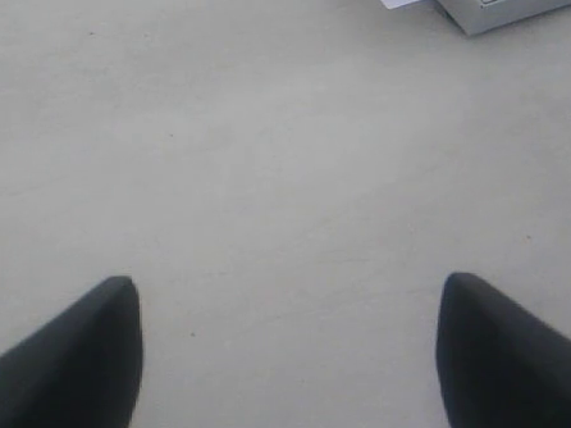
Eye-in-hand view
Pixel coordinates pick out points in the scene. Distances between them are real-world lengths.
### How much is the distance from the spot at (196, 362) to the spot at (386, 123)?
217mm

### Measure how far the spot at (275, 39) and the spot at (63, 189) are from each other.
201mm

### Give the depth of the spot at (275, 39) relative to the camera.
481mm

